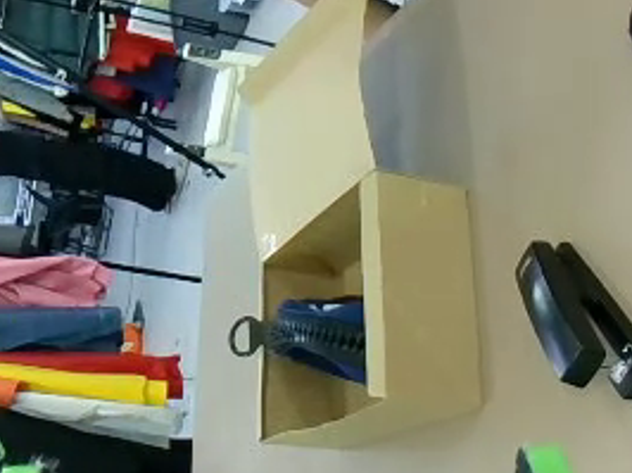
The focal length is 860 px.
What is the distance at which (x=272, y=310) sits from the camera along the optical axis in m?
0.84

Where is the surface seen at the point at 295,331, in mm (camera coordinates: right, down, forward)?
(-17, 81, 732)

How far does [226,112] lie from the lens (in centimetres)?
317.0

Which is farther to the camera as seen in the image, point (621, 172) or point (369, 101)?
point (369, 101)

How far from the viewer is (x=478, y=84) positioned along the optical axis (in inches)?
27.69

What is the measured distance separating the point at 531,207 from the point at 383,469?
11.10 inches

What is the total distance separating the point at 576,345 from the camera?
477mm

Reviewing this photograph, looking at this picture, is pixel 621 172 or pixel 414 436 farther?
pixel 414 436

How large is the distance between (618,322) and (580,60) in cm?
19.6

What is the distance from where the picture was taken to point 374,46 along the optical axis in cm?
90.1

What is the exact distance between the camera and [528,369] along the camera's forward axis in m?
0.59

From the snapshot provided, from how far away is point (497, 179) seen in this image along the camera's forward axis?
660 millimetres

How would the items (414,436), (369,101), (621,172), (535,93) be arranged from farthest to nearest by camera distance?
(369,101) > (414,436) > (535,93) > (621,172)

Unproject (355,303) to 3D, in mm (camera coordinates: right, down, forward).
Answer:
(32, 54, 700)

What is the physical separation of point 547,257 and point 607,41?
0.519ft

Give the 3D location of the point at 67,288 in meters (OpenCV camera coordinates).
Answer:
(-0.687, 0.146, 2.325)

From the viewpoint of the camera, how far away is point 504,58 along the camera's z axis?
0.67 metres

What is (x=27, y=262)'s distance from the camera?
229.8 centimetres

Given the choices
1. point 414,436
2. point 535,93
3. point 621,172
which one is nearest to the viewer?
point 621,172

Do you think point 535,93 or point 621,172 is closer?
point 621,172

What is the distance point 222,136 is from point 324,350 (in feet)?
8.43

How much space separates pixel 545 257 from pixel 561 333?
0.211 feet

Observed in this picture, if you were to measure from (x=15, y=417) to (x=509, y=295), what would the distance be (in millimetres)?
1746
